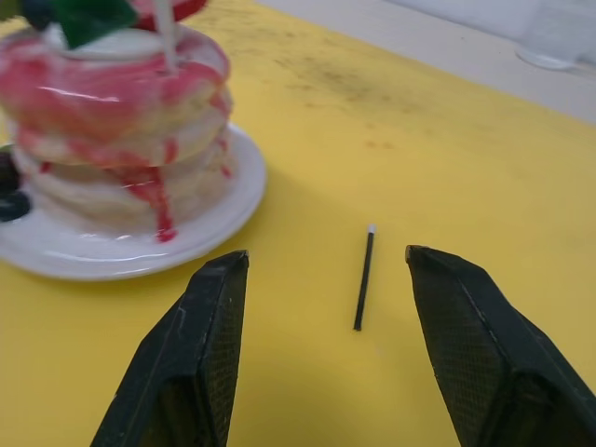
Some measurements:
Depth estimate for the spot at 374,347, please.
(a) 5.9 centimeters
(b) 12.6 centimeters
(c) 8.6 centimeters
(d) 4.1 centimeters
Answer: (b)
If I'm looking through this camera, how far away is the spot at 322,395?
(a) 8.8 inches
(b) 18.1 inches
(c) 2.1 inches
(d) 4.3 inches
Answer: (d)
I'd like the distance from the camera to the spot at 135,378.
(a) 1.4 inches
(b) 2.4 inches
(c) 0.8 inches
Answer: (b)
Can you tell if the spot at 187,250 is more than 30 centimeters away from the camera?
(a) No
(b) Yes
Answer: (a)
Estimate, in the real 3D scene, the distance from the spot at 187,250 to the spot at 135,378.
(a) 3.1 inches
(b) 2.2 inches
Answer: (a)
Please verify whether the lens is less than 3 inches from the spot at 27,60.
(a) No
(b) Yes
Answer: (a)
